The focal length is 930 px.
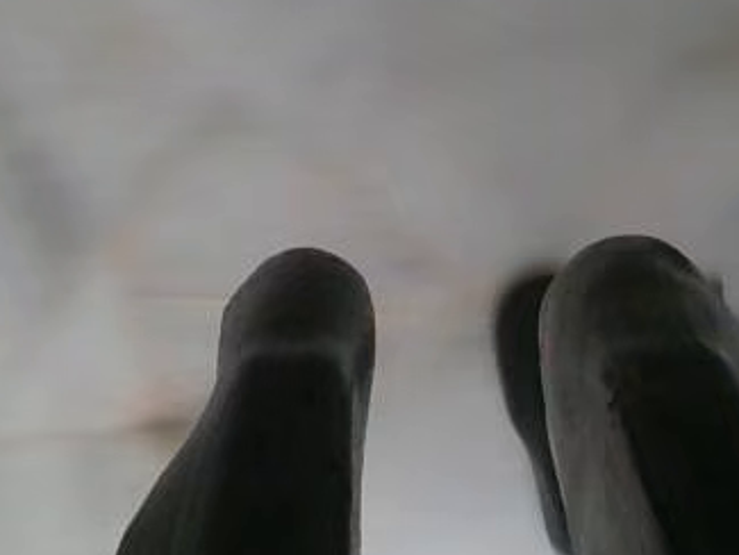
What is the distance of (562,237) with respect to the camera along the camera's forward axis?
1.951 feet

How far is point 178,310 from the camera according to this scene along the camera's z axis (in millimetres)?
646

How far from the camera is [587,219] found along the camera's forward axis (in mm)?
591

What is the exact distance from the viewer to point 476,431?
24.27 inches

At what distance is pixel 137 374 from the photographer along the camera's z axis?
2.161ft

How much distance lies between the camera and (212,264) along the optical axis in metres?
0.637
